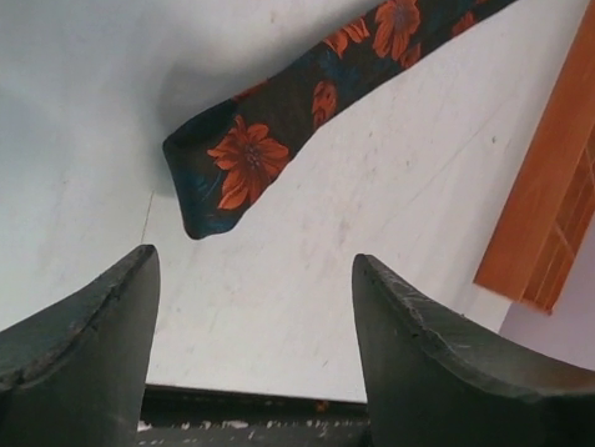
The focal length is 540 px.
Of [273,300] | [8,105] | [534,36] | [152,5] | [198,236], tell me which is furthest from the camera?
[534,36]

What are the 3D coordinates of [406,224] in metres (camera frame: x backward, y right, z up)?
(-0.393, 0.077, 0.000)

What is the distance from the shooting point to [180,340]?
0.784 ft

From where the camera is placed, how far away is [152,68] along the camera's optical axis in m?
0.18

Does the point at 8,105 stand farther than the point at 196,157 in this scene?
No

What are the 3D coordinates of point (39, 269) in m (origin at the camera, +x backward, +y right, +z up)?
(-0.170, -0.085, -0.015)

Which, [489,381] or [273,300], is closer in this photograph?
[489,381]

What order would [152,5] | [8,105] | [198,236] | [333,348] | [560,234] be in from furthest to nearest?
[560,234] > [333,348] > [198,236] > [152,5] > [8,105]

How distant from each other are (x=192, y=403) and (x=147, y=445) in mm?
30

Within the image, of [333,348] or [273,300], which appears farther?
[333,348]

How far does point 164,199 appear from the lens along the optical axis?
0.664 ft

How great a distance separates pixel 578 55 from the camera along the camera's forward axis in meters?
0.57

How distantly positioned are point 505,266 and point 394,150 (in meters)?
0.29

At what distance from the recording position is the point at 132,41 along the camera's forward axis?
168 millimetres

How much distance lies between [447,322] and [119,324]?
0.06 metres

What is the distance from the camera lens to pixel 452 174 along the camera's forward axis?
1.411ft

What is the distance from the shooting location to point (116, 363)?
10.3cm

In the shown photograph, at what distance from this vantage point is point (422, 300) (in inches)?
4.39

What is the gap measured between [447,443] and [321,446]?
0.35 meters

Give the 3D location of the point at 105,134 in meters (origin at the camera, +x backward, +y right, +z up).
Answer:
(-0.173, -0.064, 0.030)

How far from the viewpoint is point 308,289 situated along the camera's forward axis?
0.31m

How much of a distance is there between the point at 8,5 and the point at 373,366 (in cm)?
13.1
